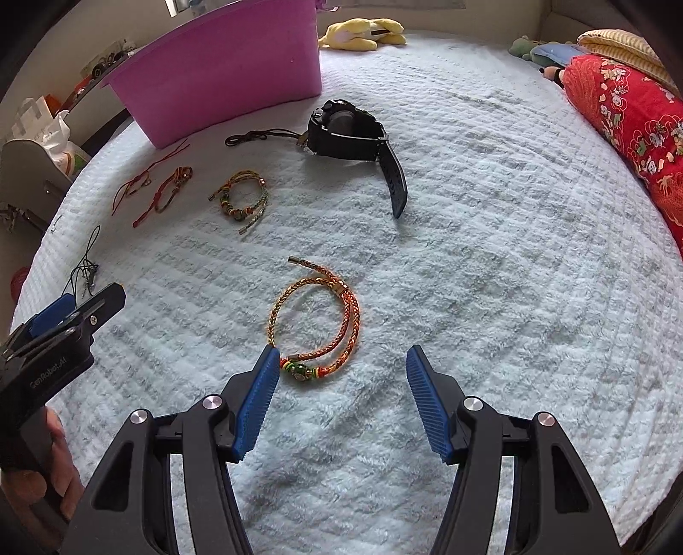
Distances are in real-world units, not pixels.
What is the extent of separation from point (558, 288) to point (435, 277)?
94 mm

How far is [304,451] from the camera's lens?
4.43 inches

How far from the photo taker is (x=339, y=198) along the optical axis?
0.187 metres

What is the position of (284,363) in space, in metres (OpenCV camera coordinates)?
(-0.032, 0.038, 0.135)

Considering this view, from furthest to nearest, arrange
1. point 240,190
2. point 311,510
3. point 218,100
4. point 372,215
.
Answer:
point 218,100 > point 240,190 > point 372,215 > point 311,510

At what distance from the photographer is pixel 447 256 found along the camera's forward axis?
0.506ft

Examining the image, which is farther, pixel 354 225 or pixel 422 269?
pixel 354 225

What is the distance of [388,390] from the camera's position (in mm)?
124

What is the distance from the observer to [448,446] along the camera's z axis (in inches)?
2.38

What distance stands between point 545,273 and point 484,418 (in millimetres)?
134

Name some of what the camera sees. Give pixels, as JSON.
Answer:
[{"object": "orange braided bracelet", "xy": [317, 321]}]

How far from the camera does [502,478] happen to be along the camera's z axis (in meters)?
0.091

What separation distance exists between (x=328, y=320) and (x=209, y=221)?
141 mm

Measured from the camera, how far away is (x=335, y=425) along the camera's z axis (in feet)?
0.388

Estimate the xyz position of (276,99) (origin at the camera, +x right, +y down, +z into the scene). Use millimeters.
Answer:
(-98, -283, 303)

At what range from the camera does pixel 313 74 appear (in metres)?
0.278

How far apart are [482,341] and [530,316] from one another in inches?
1.57

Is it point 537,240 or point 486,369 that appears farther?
point 537,240
